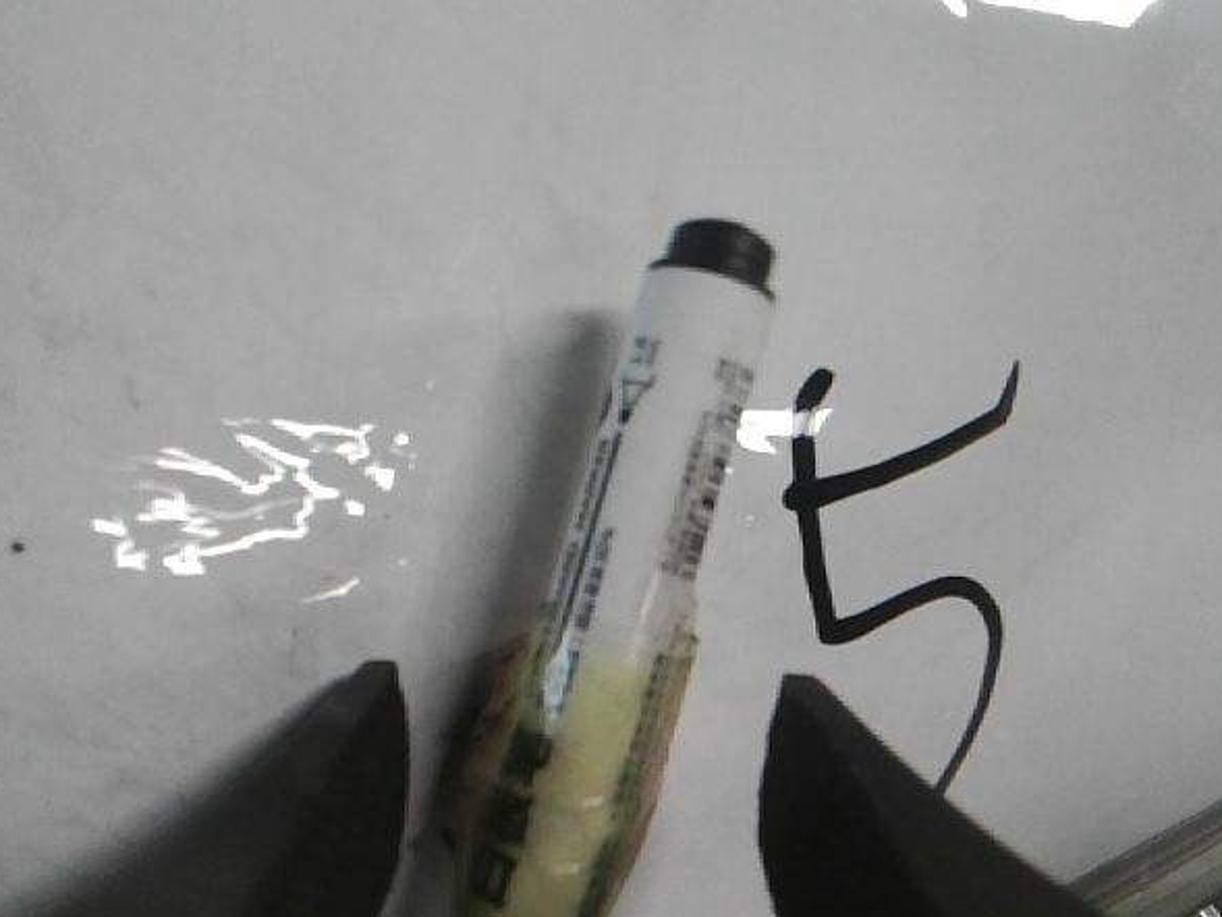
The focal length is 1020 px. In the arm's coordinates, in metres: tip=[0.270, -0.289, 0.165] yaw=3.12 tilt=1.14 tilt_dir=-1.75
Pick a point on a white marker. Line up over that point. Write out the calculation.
White marker: at (648, 600)
Spot straight below the gripper: (582, 745)
Error right in the image ~ 0.001 m
Error up in the image ~ 0.008 m
Image right, in the arm's axes = (cos(yaw), sin(yaw)) = (cos(3.12), sin(3.12)) = (-1.000, 0.022)
Image up, in the arm's axes = (-sin(yaw), cos(yaw)) = (-0.022, -1.000)
Move = error right * image right + error up * image up = 0.001 * (-1.000, 0.022) + 0.008 * (-0.022, -1.000) = (-0.001, -0.008) m
Goal = tip + move = (0.270, -0.289) + (-0.001, -0.008) = (0.269, -0.297) m
Distance to move = sqrt((-0.001)**2 + (-0.008)**2) = 0.008 m
Lined up already (within 0.02 m)? 0.008 < 0.02, so yes
